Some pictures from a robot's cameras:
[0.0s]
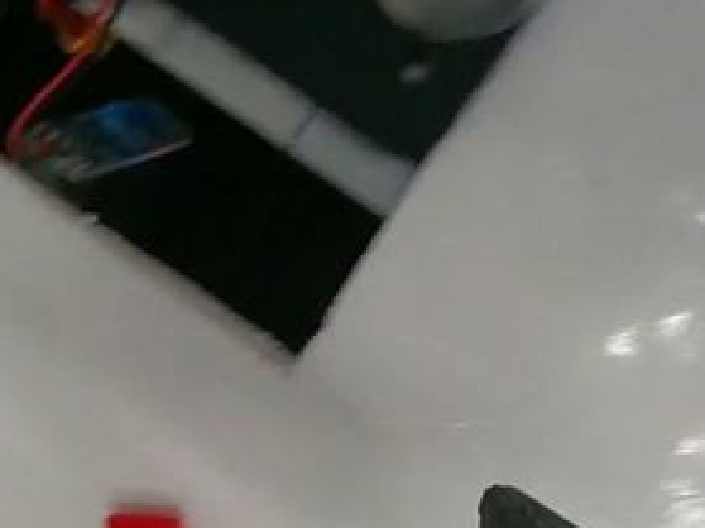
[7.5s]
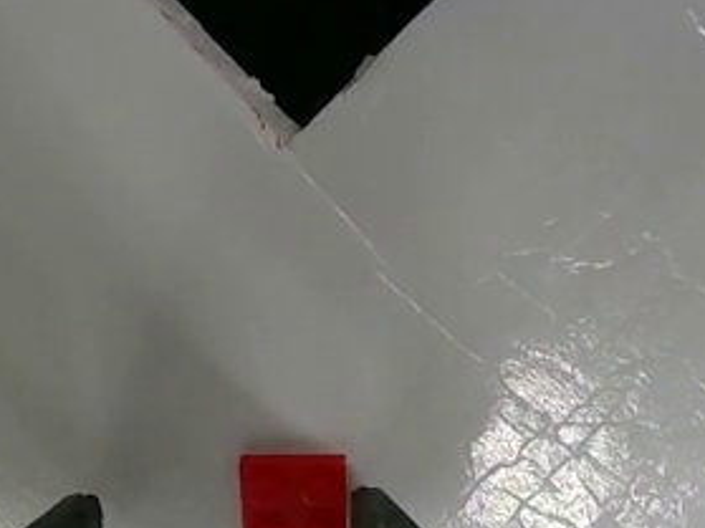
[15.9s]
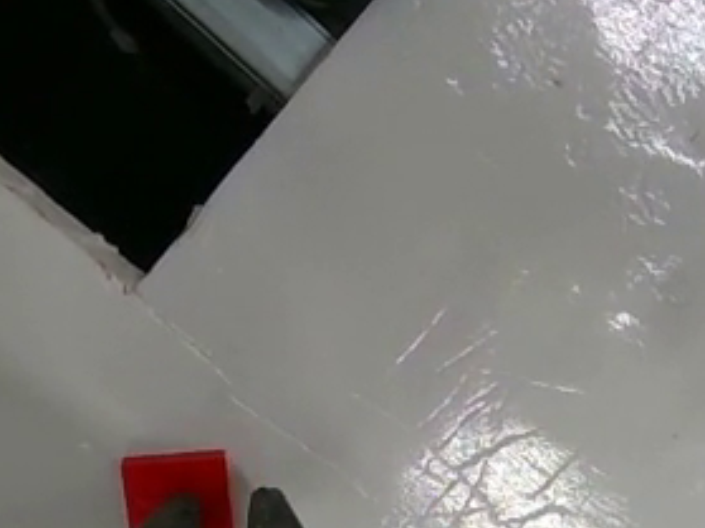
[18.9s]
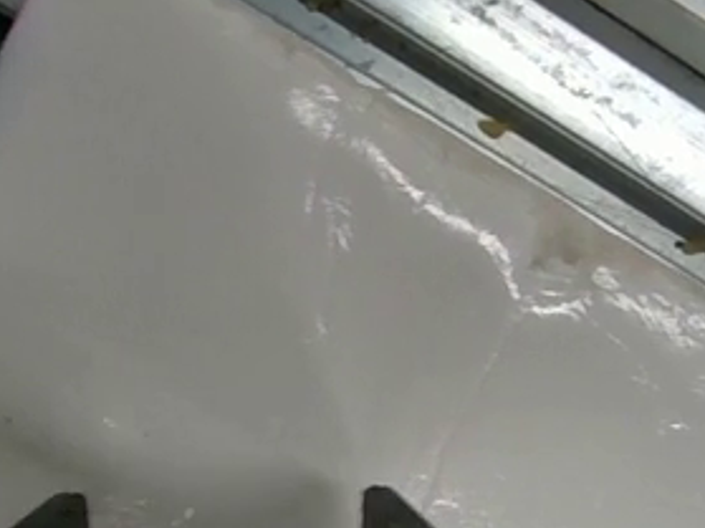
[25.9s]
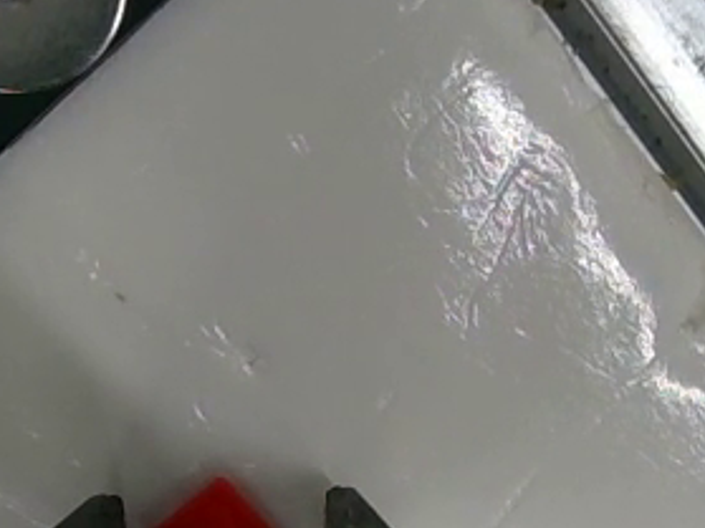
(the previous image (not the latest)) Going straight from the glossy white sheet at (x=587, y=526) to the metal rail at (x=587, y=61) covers 81 mm.
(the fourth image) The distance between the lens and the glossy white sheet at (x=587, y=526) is 169 mm.
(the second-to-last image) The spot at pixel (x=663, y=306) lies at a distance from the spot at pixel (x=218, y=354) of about 73 mm.
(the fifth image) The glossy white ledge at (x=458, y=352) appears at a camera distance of 152 mm.
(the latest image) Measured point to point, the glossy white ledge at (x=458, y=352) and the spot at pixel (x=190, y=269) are 42 mm apart.
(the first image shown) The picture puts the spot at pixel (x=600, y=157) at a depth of 174 mm.
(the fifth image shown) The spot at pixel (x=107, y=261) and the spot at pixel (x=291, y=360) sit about 31 mm from each other.
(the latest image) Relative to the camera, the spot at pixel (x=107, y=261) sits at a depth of 142 mm.
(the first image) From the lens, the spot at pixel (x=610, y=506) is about 181 mm away.
